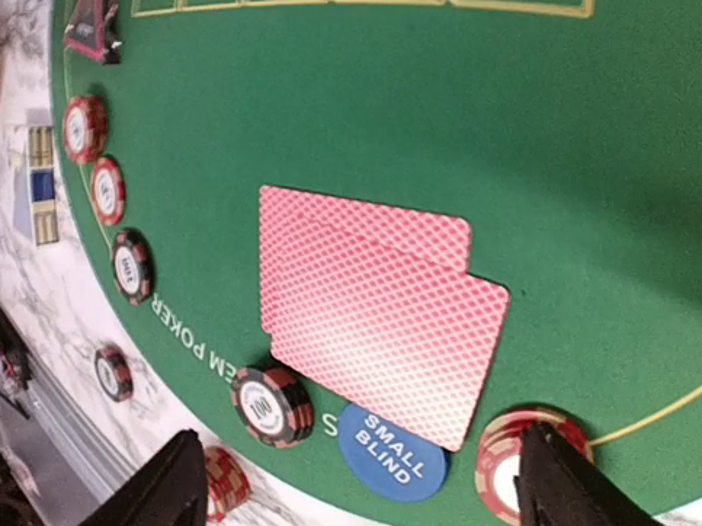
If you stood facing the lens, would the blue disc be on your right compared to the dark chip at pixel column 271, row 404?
no
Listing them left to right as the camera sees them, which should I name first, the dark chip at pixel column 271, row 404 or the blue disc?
the dark chip
